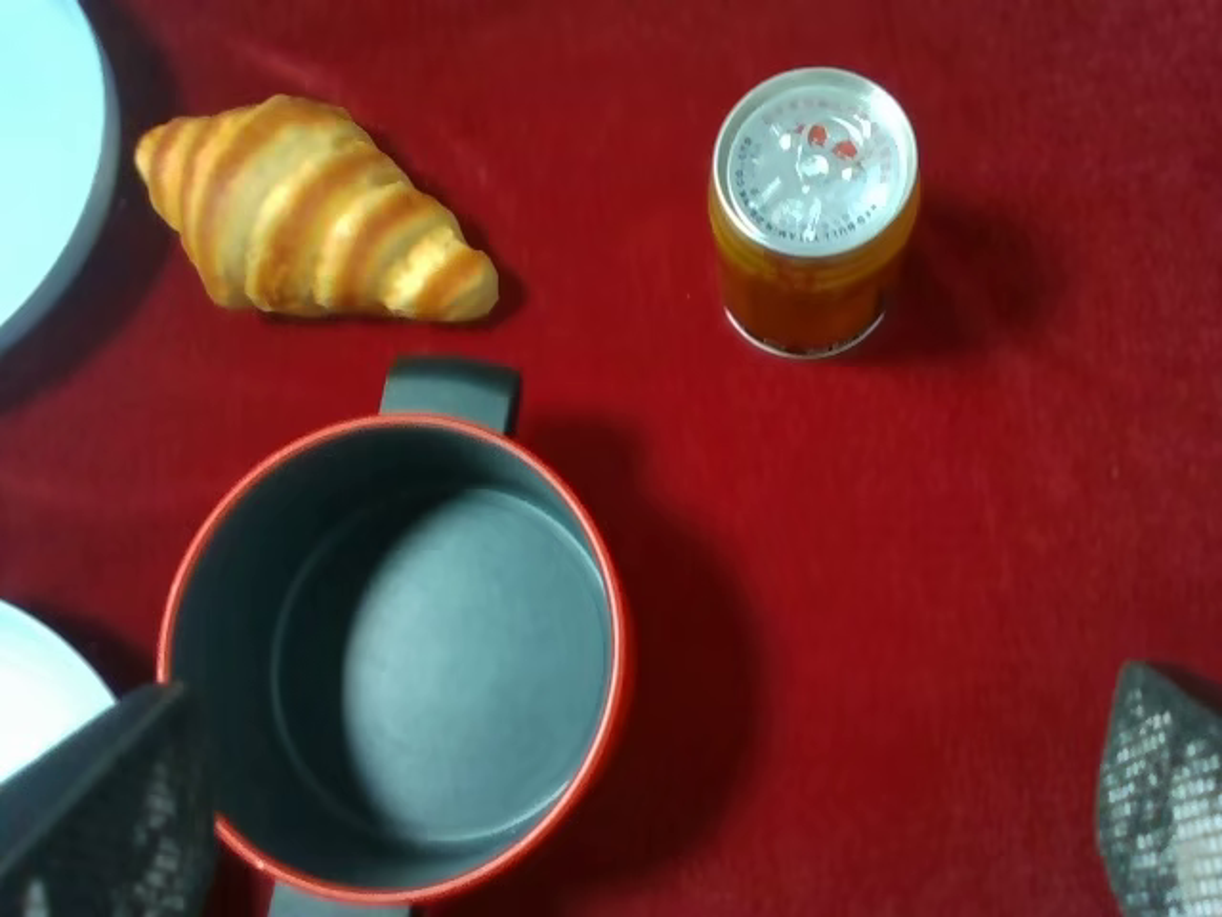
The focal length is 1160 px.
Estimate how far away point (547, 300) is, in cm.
44.8
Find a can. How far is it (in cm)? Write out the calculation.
Location: (816, 180)
Opposite edges: (709, 213), (917, 213)
Size in pixels = 917 − 709 = 208 px
Physical size ≈ 6.2 cm
Distance from the camera = focal length × physical size / size in pixels = 1160 × 6.2 / 208 = 34.6 cm
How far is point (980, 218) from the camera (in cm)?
43.4
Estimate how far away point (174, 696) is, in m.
0.102
